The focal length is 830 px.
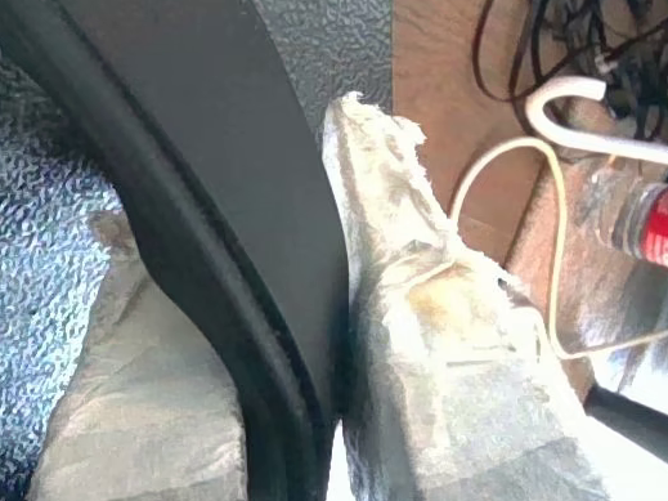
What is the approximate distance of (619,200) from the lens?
2.804ft

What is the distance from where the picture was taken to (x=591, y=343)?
94.5cm

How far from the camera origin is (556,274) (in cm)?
83.4

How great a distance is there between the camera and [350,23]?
1.527ft
